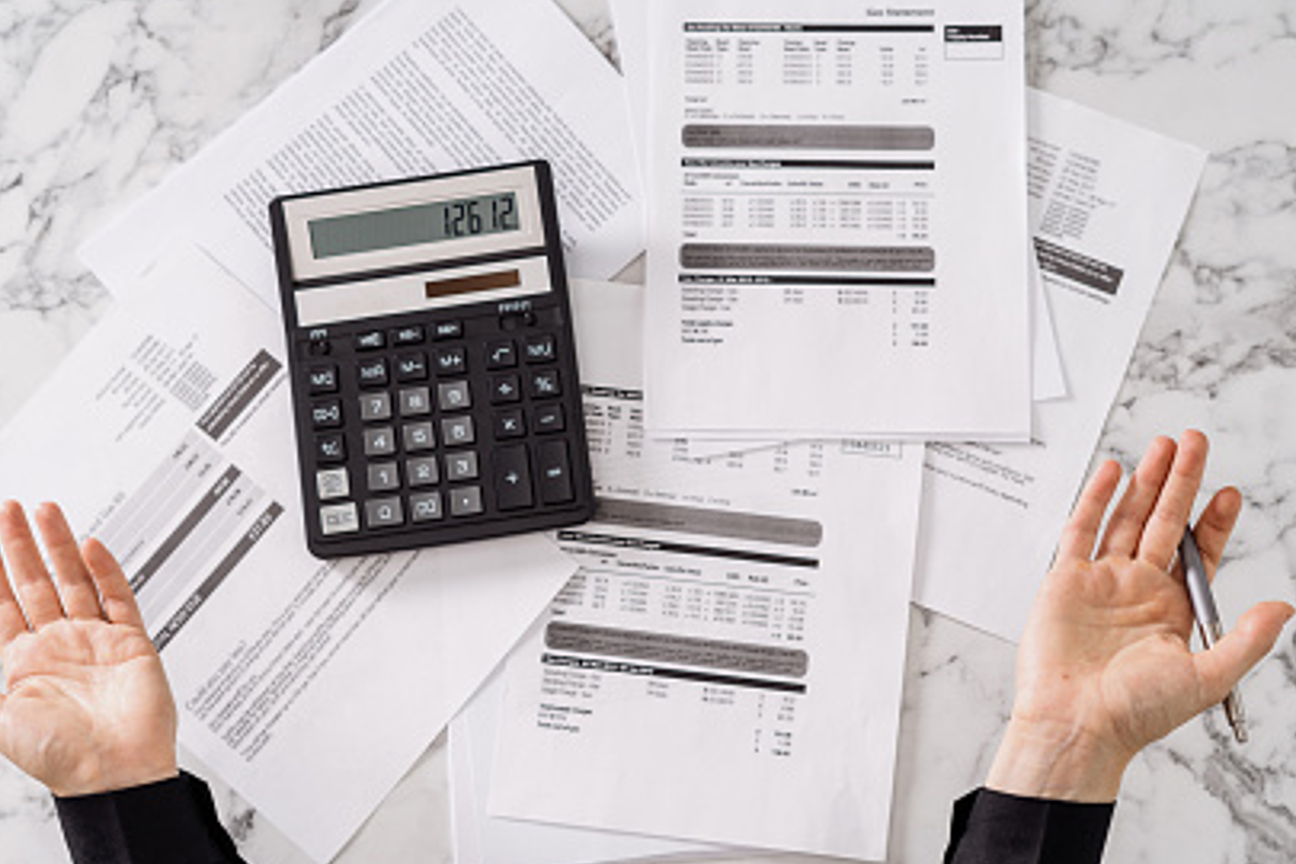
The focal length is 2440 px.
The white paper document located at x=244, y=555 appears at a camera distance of 4 feet.
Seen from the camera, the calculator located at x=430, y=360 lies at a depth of 4 feet.
